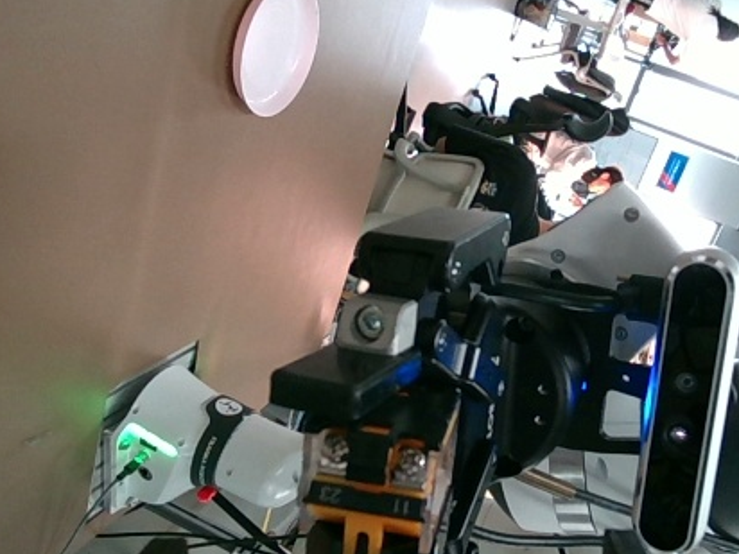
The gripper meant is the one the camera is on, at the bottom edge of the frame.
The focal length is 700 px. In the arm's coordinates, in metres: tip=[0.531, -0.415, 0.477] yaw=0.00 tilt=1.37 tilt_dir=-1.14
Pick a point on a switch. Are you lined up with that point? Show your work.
Switch: pixel (377, 517)
Spot straight below the gripper: (401, 544)
Gap right in the image: about 0.003 m
Gap up in the image: about 0.024 m
Image right, in the arm's axes = (cos(yaw), sin(yaw)) = (cos(0.00), sin(0.00)) = (1.000, 0.000)
Image up, in the arm's axes = (-sin(yaw), cos(yaw)) = (0.000, 1.000)
Move = gap right * image right + gap up * image up = 0.003 * (1.000, 0.000) + 0.024 * (0.000, 1.000) = (0.003, 0.024) m
Goal = tip + move = (0.531, -0.415) + (0.003, 0.024) = (0.534, -0.391) m
Length of the move = sqrt(0.003^2 + 0.024^2) = 0.024 m
Lined up (within 0.02 m)? 0.024 >= 0.02, so no
